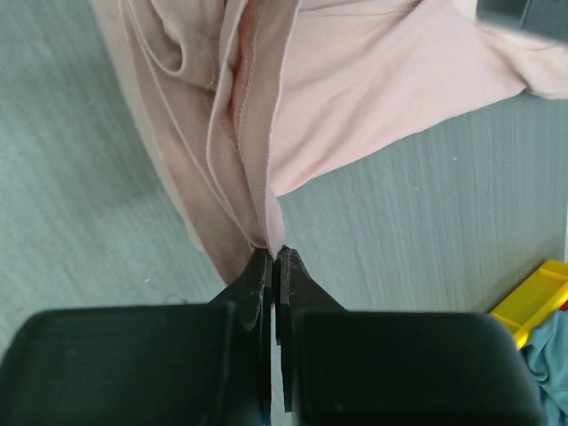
Nearer to camera: the spot at pixel (19, 39), or the spot at pixel (236, 301)?
The nearer one is the spot at pixel (236, 301).
From this vantage point, how far off is the spot at pixel (260, 209)? No need to be exact.
The depth is 14 centimeters.
How far does the camera sit from the spot at pixel (344, 318)? No need to be exact.
3 centimeters, roughly.
Work out how far the spot at pixel (108, 69) is from the camera's viewpoint. No need to be exact.
About 20 centimeters from the camera.
which of the spot at pixel (29, 172) and the spot at pixel (419, 143) does the camera see from farther away
It would be the spot at pixel (419, 143).
